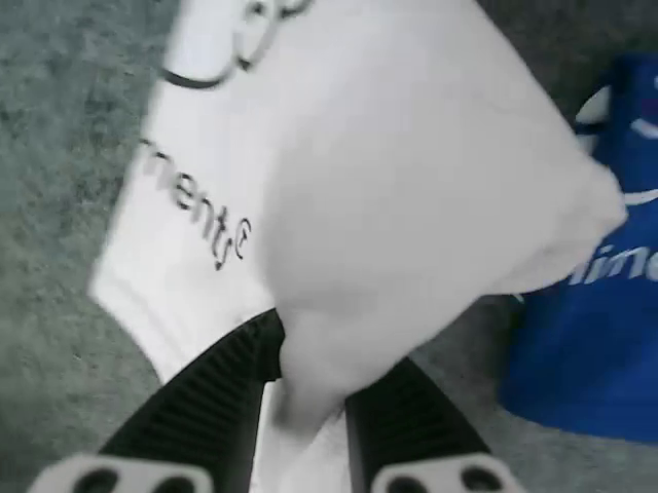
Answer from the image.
**Question:** Estimate the camera's range to point (380, 420). Tell me briefly.
**Answer:** Around 0.091 m.

**Question:** Can you tell how far the blue shirt at pixel (596, 348) is from the camera? Tell me briefly.
**Answer:** 0.195 m.

**Question:** From the blue shirt at pixel (596, 348), how far is point (601, 304)? Tell me briefly.
**Answer:** Roughly 0.020 m in a straight line.

